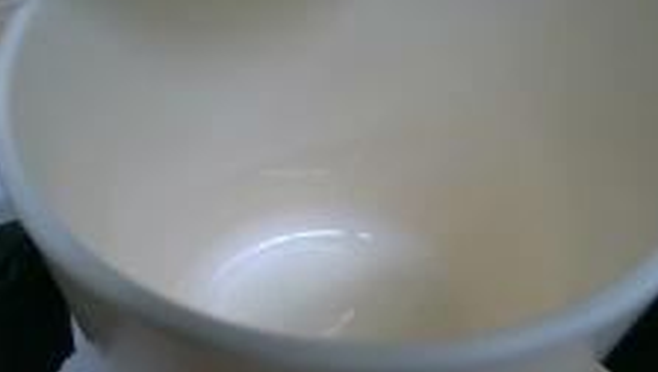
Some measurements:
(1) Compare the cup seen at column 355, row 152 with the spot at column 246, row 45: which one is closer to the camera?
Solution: The spot at column 246, row 45
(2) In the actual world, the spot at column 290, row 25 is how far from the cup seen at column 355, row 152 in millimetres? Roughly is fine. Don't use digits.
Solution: Thirty-six millimetres
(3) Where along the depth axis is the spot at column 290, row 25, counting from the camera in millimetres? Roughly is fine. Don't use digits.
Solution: One hundred fourteen millimetres
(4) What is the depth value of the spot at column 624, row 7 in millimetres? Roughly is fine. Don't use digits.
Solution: Eighty-eight millimetres
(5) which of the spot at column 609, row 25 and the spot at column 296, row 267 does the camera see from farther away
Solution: The spot at column 296, row 267
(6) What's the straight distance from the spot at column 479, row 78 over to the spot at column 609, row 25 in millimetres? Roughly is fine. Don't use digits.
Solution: Twenty-five millimetres
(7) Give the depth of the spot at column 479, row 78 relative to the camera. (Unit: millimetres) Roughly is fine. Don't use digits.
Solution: One hundred eleven millimetres
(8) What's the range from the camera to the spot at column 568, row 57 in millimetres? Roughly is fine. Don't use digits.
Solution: Ninety-six millimetres
